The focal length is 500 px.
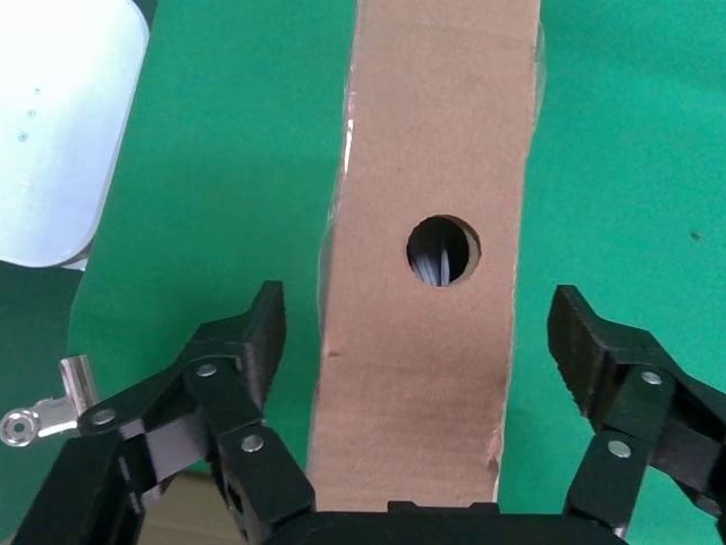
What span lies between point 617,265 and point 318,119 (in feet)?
0.832

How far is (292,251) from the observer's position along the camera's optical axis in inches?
14.62

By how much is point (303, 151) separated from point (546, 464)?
0.297m

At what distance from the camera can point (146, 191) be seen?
1.248 feet

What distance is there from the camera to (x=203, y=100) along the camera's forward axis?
383 mm

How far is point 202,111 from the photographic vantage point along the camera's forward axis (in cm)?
38.3

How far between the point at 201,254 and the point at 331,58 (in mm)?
179

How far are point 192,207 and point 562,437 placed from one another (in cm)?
32.5

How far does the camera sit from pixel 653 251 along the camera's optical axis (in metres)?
0.365

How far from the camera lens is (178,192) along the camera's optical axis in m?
0.379

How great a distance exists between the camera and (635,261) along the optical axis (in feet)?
1.200

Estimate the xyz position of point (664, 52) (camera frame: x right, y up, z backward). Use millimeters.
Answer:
(238, 174, -377)

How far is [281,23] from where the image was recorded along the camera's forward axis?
1.270ft

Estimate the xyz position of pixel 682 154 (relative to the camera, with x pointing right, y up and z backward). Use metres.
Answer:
(0.248, 0.091, -0.370)
